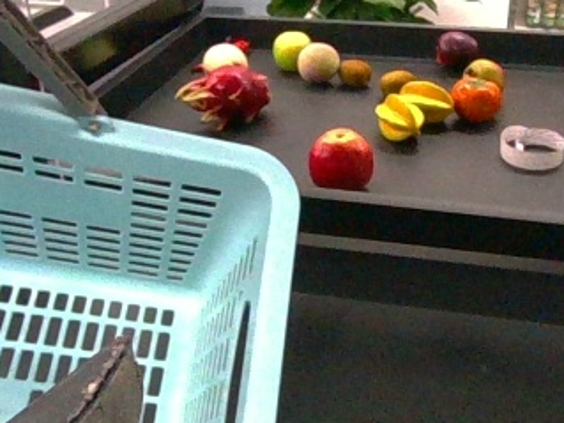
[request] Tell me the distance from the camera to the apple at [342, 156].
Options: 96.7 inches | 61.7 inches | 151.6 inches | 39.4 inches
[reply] 39.4 inches
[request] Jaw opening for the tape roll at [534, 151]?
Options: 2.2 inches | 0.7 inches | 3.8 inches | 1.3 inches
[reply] 3.8 inches
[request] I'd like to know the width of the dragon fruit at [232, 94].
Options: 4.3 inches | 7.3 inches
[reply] 4.3 inches
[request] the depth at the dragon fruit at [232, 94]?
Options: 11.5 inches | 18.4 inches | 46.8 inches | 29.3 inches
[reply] 46.8 inches
